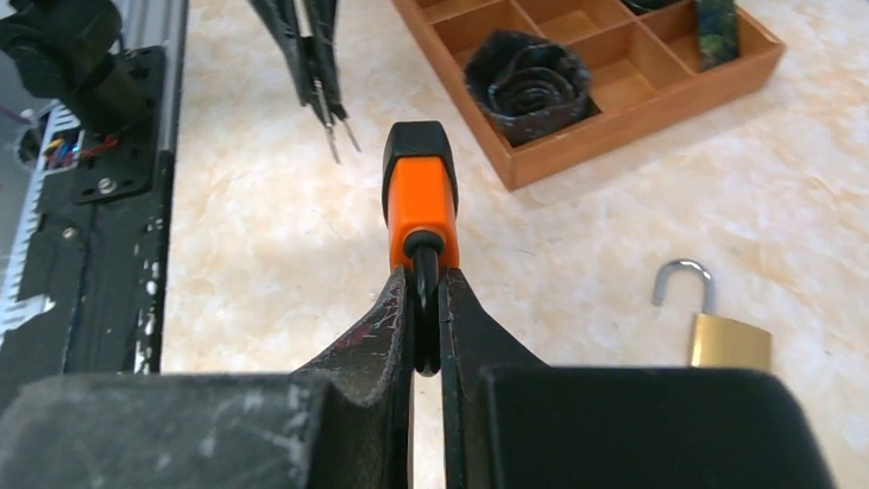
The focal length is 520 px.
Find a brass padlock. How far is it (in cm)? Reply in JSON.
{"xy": [730, 345], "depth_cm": 33.4}
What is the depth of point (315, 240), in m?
0.424
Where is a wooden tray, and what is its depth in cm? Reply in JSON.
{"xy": [646, 101], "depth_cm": 40.7}
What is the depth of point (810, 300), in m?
0.361
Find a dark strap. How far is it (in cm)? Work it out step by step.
Pixel: (527, 75)
Opposite edges: (490, 36), (565, 125)
Apparent size = sqrt((565 - 490)**2 + (125 - 36)**2) = 116 px
Physical size ~ 9.6 cm
Distance = focal length * physical size / apparent size = 520 * 9.6 / 116 = 43.0 cm
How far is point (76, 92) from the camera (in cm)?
43.7
